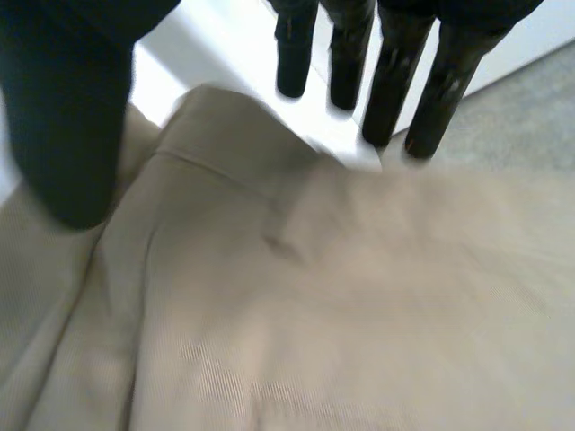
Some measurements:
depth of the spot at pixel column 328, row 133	64.8 centimetres
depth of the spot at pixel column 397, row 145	83.2 centimetres
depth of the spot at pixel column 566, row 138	60.2 centimetres
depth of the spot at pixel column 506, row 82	73.1 centimetres
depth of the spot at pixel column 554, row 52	68.8 centimetres
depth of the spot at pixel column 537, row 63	70.3 centimetres
